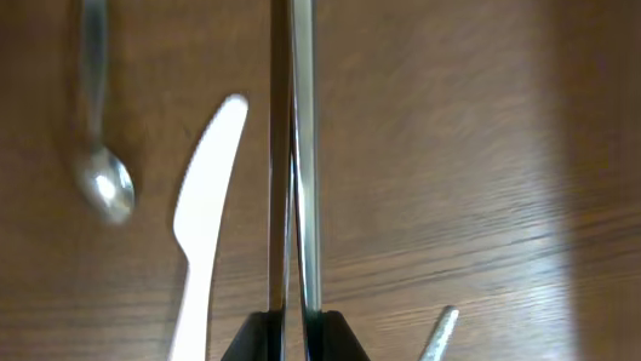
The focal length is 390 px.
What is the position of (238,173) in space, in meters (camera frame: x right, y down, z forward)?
(-0.040, -0.003, 0.190)

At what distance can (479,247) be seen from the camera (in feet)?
0.689

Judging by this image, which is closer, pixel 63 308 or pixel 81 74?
pixel 81 74

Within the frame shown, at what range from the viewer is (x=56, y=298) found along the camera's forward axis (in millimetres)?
194

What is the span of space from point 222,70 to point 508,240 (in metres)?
0.168

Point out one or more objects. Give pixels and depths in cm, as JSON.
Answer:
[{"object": "grey metal handle", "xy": [431, 356], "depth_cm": 22.0}, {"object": "small metal spoon", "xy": [99, 156], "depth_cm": 18.2}, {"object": "white plastic knife", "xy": [201, 253], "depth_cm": 19.6}]

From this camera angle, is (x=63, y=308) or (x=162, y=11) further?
(x=63, y=308)

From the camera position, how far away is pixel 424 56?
0.189 meters

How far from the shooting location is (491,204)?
20.6 cm

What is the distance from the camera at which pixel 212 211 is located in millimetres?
192

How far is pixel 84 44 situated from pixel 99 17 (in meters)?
0.014

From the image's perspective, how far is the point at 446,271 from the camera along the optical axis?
211 mm

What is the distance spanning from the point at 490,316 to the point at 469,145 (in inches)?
3.80

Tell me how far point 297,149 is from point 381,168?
4.2cm

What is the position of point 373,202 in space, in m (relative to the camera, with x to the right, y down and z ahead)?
(0.026, 0.011, 0.200)

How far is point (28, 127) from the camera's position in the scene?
0.580ft

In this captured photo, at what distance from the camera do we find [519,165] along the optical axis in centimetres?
20.3
